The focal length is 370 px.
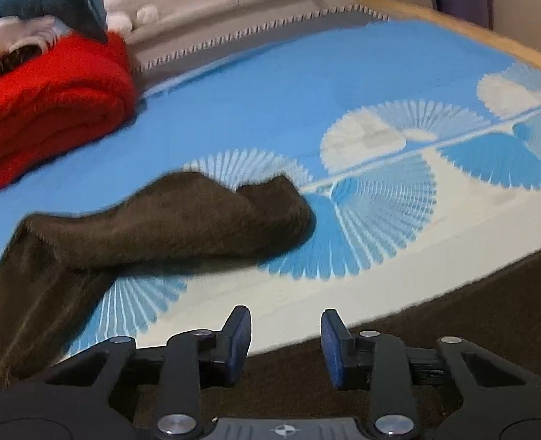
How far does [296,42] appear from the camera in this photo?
1025 mm

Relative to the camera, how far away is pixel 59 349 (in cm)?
38.5

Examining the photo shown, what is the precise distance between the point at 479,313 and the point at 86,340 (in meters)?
0.427

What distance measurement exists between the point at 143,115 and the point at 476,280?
2.758 ft

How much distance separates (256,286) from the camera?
15.51 inches

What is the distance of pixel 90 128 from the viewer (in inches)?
32.60

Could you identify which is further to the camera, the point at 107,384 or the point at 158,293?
the point at 158,293

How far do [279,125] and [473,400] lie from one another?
63.0 cm

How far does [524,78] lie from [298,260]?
600 mm

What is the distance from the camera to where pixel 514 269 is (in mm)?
302

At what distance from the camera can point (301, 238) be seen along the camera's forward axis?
427 millimetres

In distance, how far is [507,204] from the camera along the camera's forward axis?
0.382 metres

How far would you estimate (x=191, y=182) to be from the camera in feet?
1.587

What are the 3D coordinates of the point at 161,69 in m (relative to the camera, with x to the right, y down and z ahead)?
(-0.377, -0.518, 1.168)

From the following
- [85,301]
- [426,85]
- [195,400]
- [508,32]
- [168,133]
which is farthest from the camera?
[508,32]

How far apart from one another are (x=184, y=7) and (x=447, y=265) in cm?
137.7

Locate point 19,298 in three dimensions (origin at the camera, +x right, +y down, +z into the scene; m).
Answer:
(-0.381, 0.114, 0.457)

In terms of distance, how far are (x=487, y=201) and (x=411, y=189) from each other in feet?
0.327

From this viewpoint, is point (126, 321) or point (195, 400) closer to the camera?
point (195, 400)

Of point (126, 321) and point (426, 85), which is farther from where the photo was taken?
point (426, 85)

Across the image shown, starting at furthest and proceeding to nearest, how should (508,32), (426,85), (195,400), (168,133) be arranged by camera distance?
(508,32), (168,133), (426,85), (195,400)

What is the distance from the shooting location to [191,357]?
0.083m

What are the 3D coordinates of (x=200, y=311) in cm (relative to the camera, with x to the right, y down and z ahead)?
(-7.6, 9.8, 38.8)
